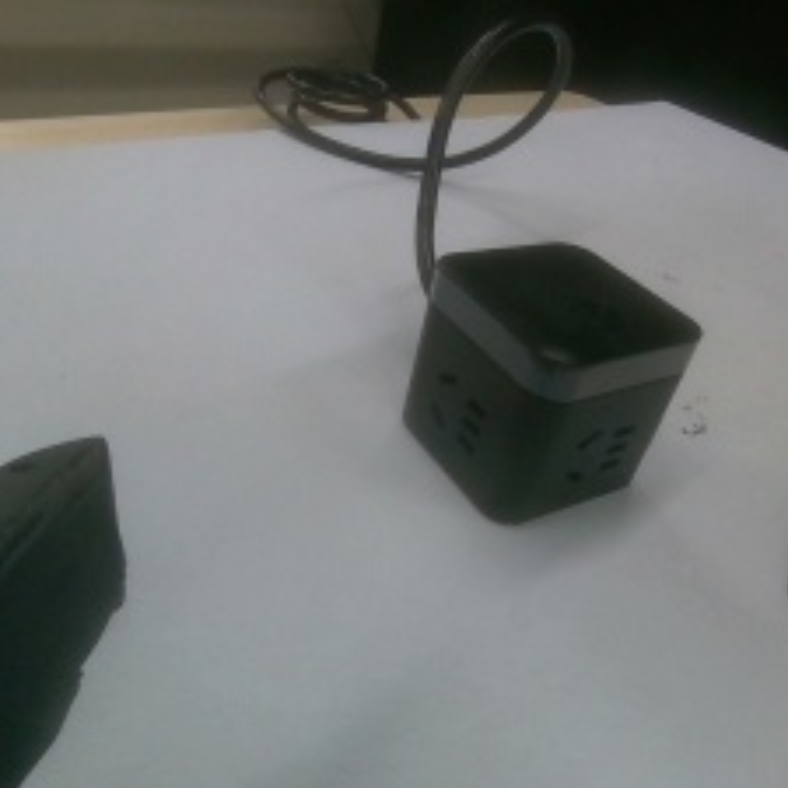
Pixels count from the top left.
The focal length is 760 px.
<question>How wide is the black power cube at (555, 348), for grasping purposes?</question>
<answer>2.9 inches.</answer>
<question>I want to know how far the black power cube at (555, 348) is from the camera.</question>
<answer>7.4 inches.</answer>
